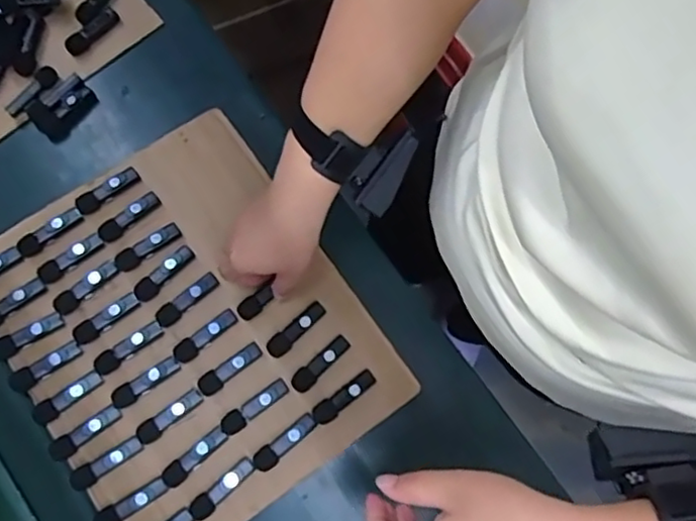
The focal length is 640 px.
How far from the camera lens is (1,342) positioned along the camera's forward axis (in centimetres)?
57.3

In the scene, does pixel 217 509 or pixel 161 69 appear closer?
pixel 217 509

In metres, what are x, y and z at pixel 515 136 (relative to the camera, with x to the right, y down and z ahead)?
(0.099, -0.073, 0.380)

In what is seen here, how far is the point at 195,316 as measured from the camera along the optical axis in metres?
0.594

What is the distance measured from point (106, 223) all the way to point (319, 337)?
22.9cm

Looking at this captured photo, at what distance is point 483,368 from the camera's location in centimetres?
129.2

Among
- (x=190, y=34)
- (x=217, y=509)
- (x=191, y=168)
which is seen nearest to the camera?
(x=217, y=509)

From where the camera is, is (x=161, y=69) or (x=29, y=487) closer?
(x=29, y=487)

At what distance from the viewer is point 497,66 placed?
1.527ft

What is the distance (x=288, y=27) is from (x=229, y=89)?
39.1cm

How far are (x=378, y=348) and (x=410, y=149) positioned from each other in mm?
202

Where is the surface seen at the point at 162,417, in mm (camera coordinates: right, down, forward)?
(-166, 140, 566)

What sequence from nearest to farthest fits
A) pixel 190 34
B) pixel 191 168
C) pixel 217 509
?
pixel 217 509
pixel 191 168
pixel 190 34

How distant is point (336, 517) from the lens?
0.586 meters

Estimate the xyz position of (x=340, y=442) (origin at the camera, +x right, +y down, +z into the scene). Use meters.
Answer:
(-0.007, 0.166, 0.583)

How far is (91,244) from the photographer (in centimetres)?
59.8

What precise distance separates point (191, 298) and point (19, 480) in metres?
0.224

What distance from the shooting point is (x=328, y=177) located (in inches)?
18.95

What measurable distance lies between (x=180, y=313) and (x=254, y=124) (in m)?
0.219

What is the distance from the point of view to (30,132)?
0.660 m

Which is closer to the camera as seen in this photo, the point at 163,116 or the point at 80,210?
the point at 80,210

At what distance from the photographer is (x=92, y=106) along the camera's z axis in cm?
67.0

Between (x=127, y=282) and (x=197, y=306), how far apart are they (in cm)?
7.1
